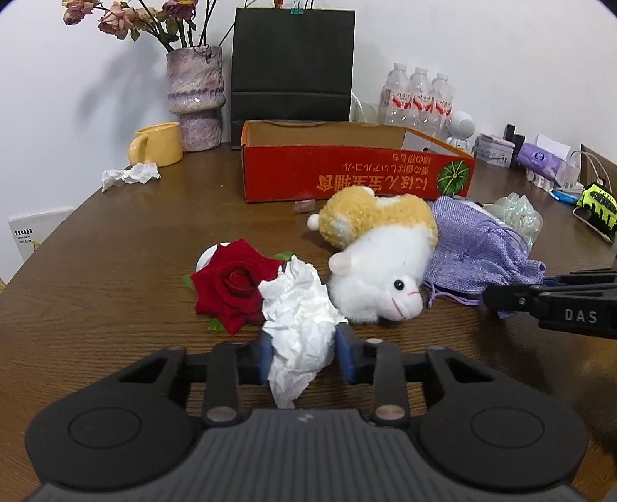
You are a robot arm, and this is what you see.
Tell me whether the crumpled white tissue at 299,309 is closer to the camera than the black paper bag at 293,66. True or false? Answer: True
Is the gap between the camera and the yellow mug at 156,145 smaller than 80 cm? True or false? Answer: True
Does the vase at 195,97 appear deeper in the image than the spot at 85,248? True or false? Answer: True
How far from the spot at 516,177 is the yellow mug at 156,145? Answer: 862 mm
